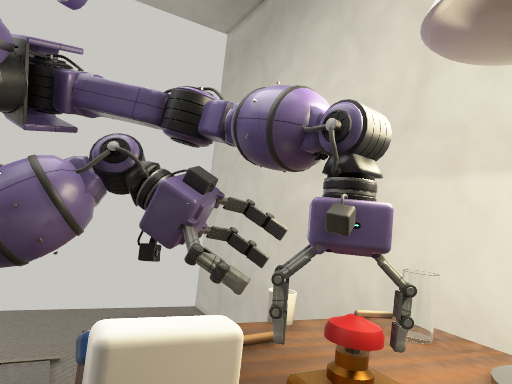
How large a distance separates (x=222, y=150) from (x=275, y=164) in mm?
3184

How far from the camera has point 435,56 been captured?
1638 millimetres

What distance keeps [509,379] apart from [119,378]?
53.5 cm

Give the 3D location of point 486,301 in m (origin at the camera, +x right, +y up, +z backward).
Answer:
(0.832, -0.395, -1.319)

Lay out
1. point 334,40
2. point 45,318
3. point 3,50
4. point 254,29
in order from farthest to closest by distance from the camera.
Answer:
point 254,29
point 45,318
point 334,40
point 3,50

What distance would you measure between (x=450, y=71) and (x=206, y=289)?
9.172ft

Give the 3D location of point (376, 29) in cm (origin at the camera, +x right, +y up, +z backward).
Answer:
(65.4, 88.2, -198.4)

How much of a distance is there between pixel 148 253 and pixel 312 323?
1.338 ft

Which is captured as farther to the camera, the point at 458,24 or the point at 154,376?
the point at 458,24

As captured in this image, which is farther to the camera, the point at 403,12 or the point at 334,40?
the point at 334,40

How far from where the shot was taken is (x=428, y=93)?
1645mm

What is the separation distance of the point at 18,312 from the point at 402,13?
11.312 ft

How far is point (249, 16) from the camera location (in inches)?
137.61

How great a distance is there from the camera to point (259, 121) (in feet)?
1.60

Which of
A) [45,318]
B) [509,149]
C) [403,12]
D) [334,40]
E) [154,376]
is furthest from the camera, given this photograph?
[45,318]

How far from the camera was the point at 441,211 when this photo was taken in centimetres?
151.6

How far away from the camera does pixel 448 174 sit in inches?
59.46

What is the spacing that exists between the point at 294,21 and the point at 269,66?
15.78 inches

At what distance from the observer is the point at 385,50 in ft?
6.25

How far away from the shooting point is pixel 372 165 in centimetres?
43.3

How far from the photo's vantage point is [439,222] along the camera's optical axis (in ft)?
4.98

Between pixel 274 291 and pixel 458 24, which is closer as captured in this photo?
pixel 274 291

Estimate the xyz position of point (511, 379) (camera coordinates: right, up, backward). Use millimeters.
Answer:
(361, -265, -517)
